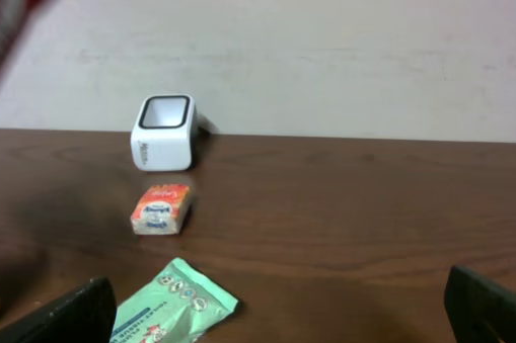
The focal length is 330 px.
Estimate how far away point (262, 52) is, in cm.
54.1
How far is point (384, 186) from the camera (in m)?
0.460
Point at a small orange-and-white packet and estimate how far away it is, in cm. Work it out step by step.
Position in the image: (165, 201)
Edges: (135, 209), (188, 209)
Apparent size = 188 - 135 = 53 px
Real size ≈ 5.6 cm
Depth = focal length × real size / apparent size = 330 × 5.6 / 53 = 34.9 cm
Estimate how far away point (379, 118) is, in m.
0.578
